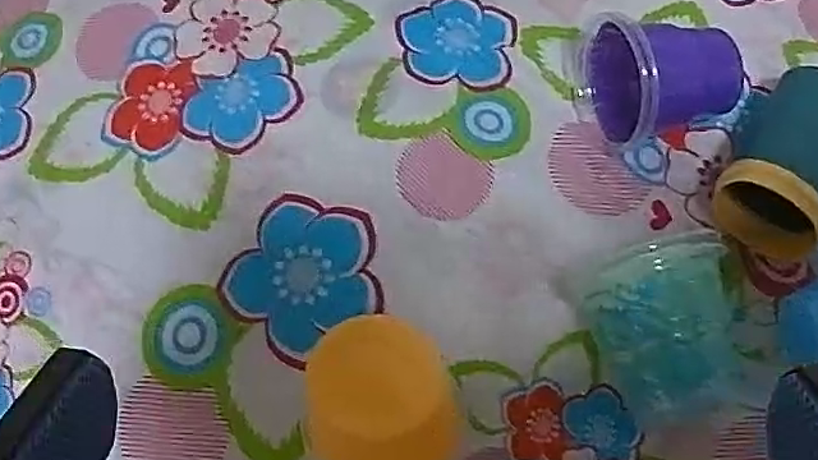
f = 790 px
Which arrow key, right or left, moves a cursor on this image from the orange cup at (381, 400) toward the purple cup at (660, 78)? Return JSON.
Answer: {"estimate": "right"}
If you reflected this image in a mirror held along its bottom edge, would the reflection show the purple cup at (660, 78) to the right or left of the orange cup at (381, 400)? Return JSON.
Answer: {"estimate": "right"}
